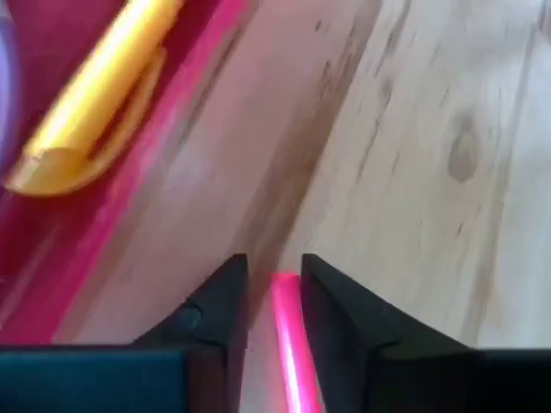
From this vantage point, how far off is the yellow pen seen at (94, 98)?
9.3 cm
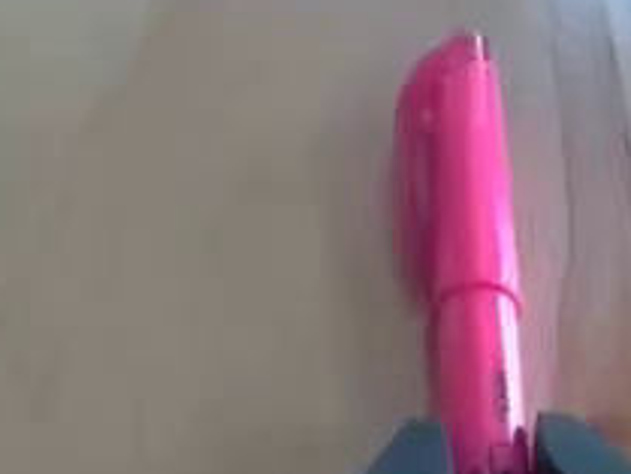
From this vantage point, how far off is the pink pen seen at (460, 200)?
10.8 cm
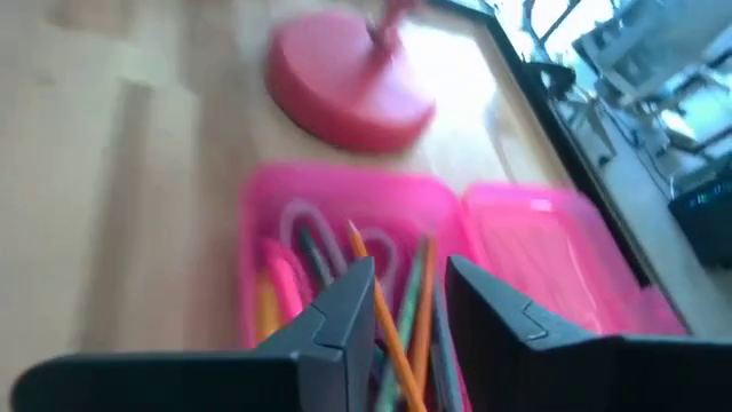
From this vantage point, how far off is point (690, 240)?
236.8 cm
